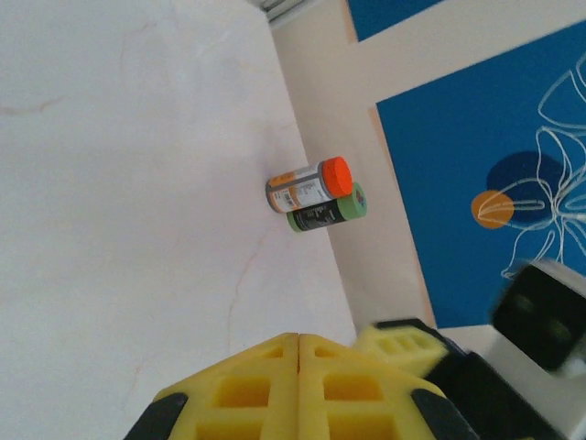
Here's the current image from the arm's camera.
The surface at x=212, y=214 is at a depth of 15.8 inches.
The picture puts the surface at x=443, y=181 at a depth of 23.8 inches.
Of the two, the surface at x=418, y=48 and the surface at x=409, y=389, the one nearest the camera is the surface at x=409, y=389.
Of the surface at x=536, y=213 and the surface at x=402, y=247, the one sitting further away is the surface at x=402, y=247.
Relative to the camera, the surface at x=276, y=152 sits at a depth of 21.8 inches.
